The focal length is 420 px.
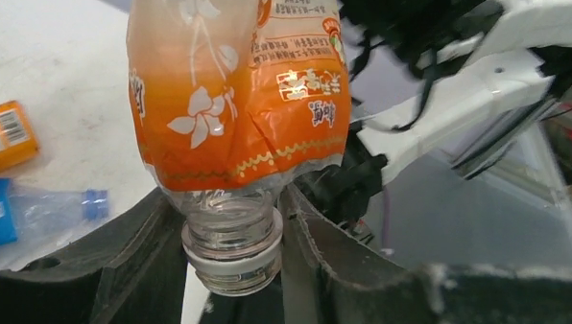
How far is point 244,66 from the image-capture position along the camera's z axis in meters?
0.09

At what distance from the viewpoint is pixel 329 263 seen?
0.253 ft

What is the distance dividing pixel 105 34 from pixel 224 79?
2.061ft

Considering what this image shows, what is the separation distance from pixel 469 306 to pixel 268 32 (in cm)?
7.5

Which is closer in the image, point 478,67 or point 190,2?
point 190,2

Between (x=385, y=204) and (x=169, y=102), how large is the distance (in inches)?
22.78

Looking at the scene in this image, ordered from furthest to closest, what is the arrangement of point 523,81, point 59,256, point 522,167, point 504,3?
point 522,167 → point 523,81 → point 504,3 → point 59,256

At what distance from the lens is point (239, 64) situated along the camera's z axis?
0.09m

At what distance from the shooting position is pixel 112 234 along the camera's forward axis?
90mm

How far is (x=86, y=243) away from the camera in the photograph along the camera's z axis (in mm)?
85

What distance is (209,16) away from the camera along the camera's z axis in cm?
8.2

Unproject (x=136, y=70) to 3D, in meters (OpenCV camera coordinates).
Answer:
(-0.030, -0.018, 0.080)

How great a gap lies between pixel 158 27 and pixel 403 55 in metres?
0.23

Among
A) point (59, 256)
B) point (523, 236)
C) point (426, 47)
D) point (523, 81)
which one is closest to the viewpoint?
point (59, 256)

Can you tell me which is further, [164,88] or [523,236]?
[523,236]

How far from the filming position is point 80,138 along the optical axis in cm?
48.1

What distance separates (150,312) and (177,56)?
55 mm

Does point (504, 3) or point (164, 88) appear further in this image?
point (504, 3)

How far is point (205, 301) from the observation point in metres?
0.43

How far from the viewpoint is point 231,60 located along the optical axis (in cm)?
8.5

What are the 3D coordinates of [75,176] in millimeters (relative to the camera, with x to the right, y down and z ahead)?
(-237, 17, 447)

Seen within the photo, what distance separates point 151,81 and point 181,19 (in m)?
0.01

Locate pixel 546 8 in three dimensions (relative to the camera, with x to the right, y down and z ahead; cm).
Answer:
(19.5, -11.6, 32.4)
